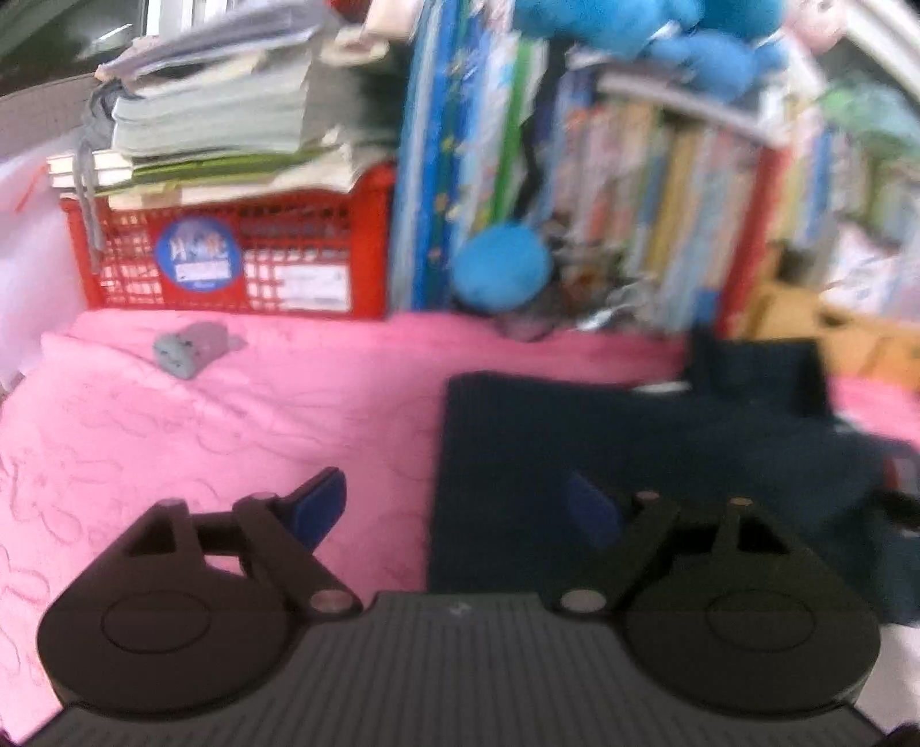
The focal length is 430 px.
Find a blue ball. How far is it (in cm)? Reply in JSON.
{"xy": [500, 266], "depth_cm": 32.8}
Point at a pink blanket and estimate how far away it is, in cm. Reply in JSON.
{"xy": [229, 414], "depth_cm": 26.3}
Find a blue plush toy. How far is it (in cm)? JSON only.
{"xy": [660, 34], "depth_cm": 26.8}
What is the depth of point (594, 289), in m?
0.387
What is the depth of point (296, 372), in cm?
30.5
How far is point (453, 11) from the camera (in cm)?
23.7
